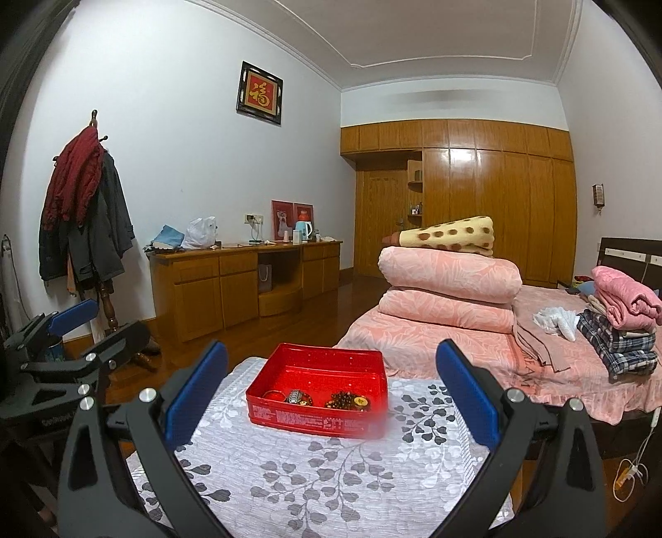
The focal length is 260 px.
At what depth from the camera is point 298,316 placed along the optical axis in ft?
7.46

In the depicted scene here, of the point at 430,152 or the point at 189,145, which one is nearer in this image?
the point at 189,145

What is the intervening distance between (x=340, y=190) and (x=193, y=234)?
2695 mm

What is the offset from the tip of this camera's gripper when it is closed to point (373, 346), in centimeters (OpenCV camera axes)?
(15.4, 24.6, 80.0)

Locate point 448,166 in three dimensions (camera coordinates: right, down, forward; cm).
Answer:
(155.9, -140.3, 295.3)

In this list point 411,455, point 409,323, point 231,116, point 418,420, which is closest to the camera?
point 411,455

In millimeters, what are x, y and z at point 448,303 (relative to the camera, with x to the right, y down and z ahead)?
(484, 131, 982)

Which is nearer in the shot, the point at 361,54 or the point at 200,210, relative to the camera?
the point at 200,210

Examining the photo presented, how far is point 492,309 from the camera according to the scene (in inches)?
35.50

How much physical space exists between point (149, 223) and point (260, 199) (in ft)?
4.04

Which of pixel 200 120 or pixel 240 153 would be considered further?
pixel 240 153

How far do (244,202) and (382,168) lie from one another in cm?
254.5

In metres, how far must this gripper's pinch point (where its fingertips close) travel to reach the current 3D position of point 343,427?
0.33

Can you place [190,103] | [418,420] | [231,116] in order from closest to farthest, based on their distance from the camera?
[418,420] < [190,103] < [231,116]

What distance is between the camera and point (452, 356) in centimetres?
9.7

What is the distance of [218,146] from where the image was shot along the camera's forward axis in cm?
196.7

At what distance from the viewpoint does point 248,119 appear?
2.18 metres

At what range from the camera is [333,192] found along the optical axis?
12.072ft

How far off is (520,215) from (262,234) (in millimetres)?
3177

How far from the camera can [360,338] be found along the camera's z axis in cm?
96.1

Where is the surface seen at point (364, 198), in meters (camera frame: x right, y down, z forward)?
(0.540, -1.246, 4.169)

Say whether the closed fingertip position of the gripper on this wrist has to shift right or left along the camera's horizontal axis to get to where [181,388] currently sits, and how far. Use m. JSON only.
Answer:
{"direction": "left", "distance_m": 0.056}

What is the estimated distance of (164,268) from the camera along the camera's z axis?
143.8 centimetres

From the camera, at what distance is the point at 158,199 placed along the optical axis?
1.58 metres

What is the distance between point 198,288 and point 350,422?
153.3 centimetres

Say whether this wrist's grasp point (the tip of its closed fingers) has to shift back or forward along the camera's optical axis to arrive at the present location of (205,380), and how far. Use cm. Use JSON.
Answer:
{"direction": "back", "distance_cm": 4.2}

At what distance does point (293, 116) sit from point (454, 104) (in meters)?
2.29
